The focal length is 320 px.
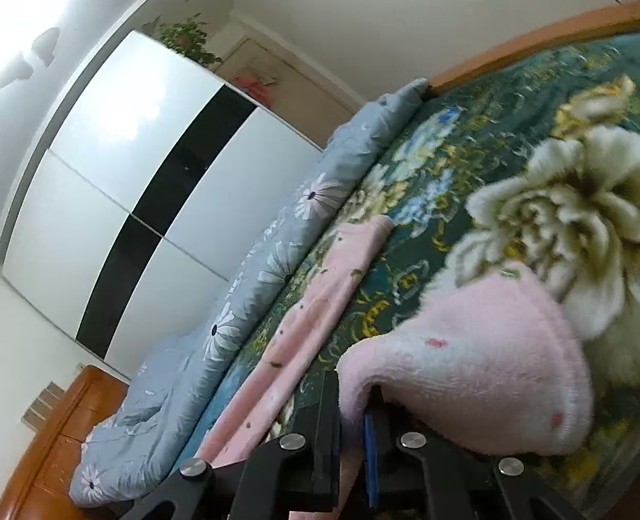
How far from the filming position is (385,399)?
0.293 feet

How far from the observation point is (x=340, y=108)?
3251 mm

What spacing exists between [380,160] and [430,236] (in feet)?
1.434

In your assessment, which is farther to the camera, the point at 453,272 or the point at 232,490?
the point at 453,272

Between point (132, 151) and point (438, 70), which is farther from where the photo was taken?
point (438, 70)

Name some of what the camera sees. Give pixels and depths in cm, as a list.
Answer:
- floral bed blanket (581, 138): 19.4 cm

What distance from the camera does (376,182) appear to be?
0.636 metres

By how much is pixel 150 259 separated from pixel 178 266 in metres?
0.204

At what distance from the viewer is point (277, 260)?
754mm

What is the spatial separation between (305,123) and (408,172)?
3005mm

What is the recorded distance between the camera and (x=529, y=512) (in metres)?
0.037

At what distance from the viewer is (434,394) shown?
85 mm

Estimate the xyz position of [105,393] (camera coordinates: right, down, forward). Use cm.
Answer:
(-134.9, 76.2, 150.3)

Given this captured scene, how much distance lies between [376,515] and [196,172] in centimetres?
200.2

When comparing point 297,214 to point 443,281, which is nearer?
point 443,281

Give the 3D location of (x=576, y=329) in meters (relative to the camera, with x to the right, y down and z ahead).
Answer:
(0.145, 0.035, 0.133)

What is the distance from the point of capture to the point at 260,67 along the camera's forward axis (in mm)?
2979

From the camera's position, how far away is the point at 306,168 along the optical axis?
1972 millimetres
